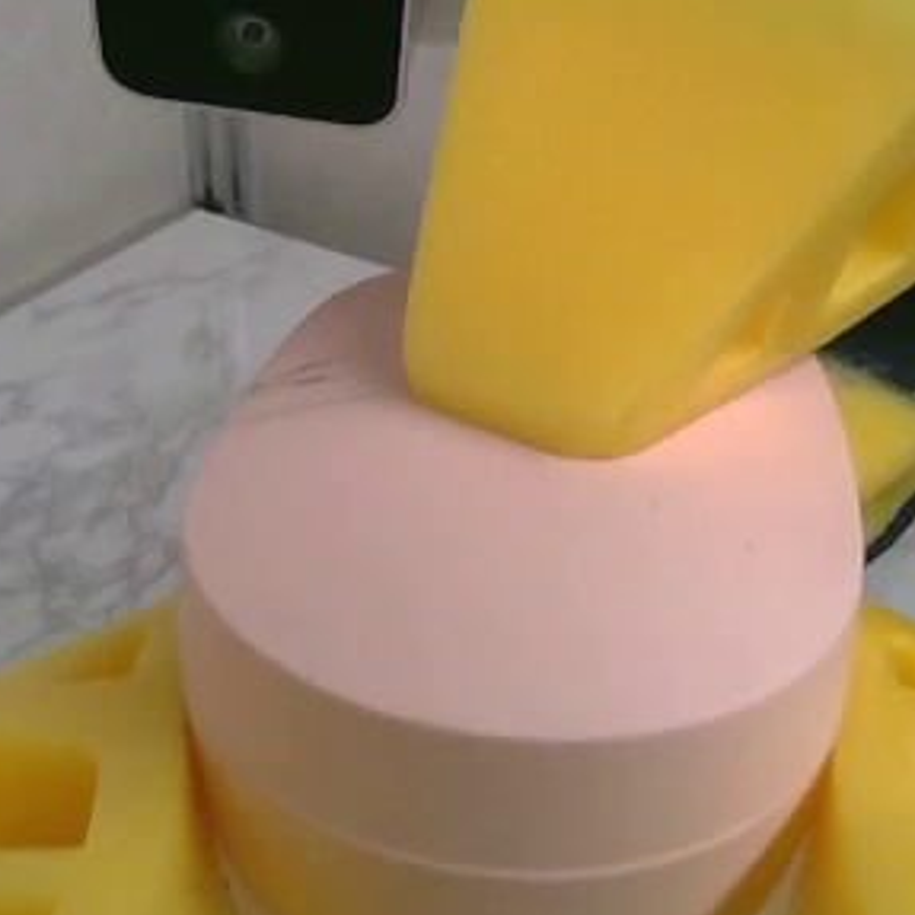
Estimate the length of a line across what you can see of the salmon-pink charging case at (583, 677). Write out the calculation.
Physical span ≈ 3.6 cm
Edge pixels: (184, 597), (837, 729)
Span in pixels = √((837 − 184)² + (729 − 597)²) = 666 px
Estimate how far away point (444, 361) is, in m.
0.08
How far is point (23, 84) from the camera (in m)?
0.77
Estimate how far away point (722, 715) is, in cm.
6.0
